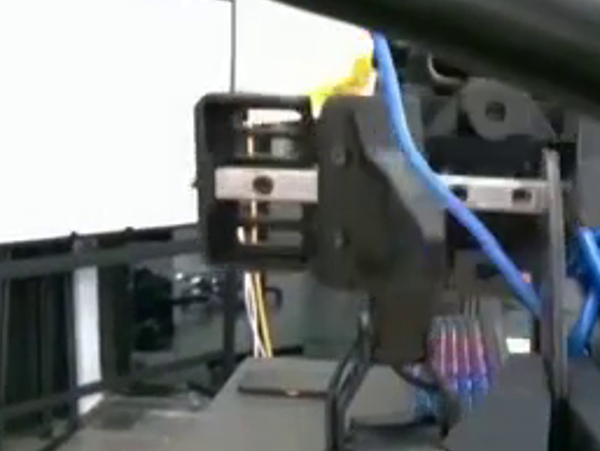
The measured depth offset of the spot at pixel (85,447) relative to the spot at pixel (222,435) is 2.05 m.
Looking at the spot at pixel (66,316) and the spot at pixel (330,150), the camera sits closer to the spot at pixel (330,150).
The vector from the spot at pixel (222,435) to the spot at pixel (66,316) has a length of 2.14 m.
